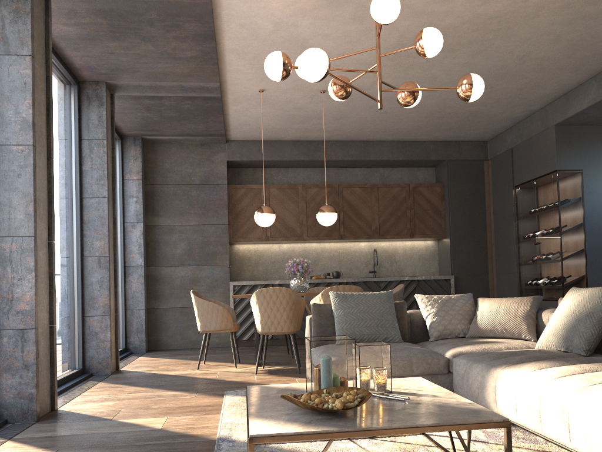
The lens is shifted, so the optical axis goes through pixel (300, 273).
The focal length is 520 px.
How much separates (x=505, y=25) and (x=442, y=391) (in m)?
3.64

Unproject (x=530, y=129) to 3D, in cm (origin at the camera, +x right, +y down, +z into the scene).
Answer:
(309, -194, 699)

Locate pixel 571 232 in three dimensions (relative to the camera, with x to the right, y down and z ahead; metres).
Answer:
(3.35, -0.51, 6.44)

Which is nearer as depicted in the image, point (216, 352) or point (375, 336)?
point (375, 336)

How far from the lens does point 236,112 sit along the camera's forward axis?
6537 mm

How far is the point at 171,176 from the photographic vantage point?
7.60 meters

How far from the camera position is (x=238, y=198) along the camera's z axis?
25.7 ft

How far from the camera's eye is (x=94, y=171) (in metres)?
5.30

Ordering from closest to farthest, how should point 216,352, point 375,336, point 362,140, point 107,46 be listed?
point 375,336, point 107,46, point 216,352, point 362,140

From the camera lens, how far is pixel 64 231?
4.87 m

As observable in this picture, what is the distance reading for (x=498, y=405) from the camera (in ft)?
9.24

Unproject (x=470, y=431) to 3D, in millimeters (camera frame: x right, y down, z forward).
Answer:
(703, 656, 2159)

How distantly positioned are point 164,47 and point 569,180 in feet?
16.3

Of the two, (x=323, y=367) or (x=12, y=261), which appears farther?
(x=12, y=261)

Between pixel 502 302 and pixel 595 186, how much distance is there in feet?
11.2

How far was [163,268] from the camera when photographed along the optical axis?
754cm

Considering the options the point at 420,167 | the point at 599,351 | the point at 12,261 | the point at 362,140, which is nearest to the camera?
the point at 599,351

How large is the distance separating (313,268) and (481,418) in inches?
254

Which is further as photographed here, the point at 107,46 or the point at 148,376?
the point at 148,376

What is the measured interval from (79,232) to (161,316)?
2.53 metres

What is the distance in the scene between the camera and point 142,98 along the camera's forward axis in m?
5.84

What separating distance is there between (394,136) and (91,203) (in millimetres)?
4511

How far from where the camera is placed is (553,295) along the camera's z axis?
6596mm
